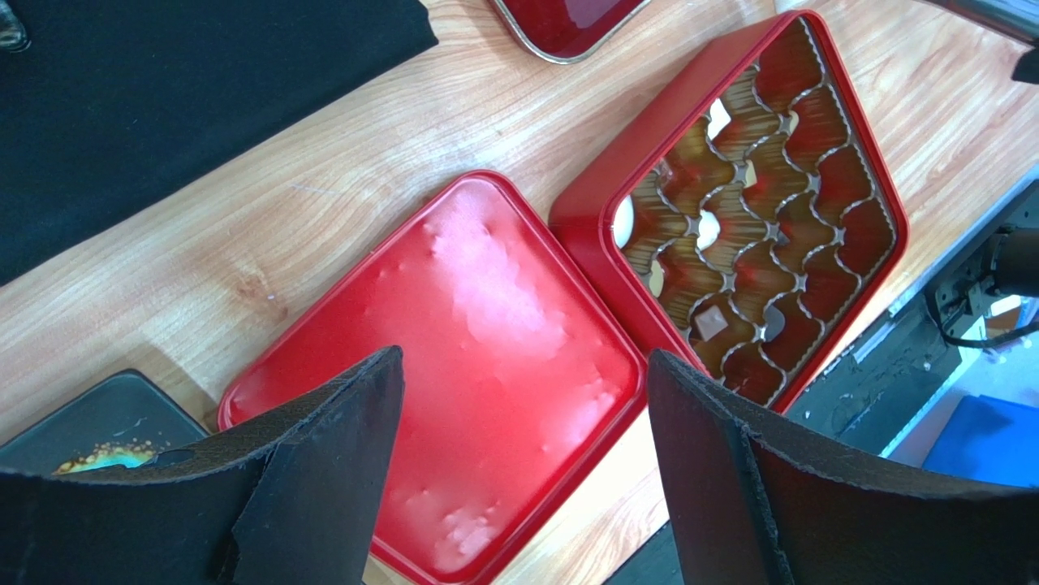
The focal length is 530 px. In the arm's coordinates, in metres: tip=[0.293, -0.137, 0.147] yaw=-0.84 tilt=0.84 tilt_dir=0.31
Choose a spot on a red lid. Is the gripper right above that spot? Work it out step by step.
Red lid: pixel (471, 293)
Going straight down, the gripper lands at: (417, 302)
Gap right in the image ≈ 0.030 m
Gap up in the image ≈ 0.003 m
Image right, in the arm's axes = (cos(yaw), sin(yaw)) = (cos(-0.84), sin(-0.84)) = (0.667, -0.745)
Image up, in the arm's axes = (-sin(yaw), cos(yaw)) = (0.745, 0.667)
Move = gap right · image right + gap up · image up = 0.030 · (0.667, -0.745) + 0.003 · (0.745, 0.667) = (0.022, -0.020) m
Goal = tip + move = (0.293, -0.137) + (0.022, -0.020) = (0.315, -0.157) m
Length of the move = √(0.022² + (-0.020)²) = 0.030 m
Lined up (within 0.02 m)? 0.030 ≥ 0.02, so no
